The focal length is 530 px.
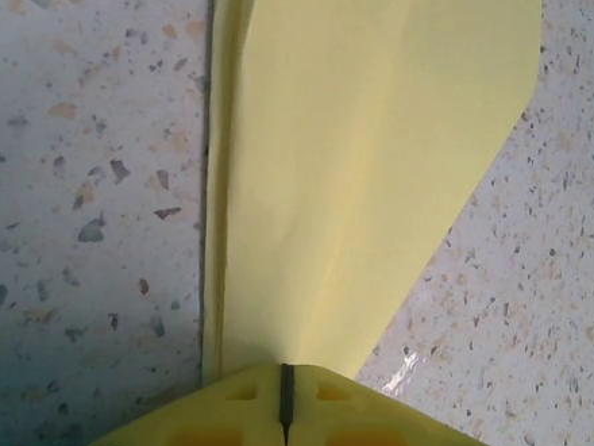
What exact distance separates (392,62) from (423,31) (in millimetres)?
12

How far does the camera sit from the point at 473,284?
13.1 centimetres

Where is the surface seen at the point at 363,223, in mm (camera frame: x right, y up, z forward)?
(13, 0, 106)

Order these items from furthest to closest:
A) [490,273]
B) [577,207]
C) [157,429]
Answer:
1. [577,207]
2. [490,273]
3. [157,429]

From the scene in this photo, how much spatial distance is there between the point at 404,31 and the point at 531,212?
0.067 m

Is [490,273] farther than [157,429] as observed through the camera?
Yes

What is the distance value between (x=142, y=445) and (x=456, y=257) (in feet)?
0.284

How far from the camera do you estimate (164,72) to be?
8.2 centimetres

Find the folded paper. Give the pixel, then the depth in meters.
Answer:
(374, 83), 0.104 meters

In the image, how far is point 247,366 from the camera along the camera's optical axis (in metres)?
0.092

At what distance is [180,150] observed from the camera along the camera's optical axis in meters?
0.084

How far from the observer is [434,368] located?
12.4cm

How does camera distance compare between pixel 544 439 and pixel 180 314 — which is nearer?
pixel 180 314

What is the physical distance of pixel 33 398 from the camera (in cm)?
7.3

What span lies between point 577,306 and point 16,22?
0.534 ft

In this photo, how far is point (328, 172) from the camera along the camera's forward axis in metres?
0.098

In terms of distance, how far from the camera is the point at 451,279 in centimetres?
12.6

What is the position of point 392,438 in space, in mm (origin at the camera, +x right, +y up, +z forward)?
(13, -28, 71)
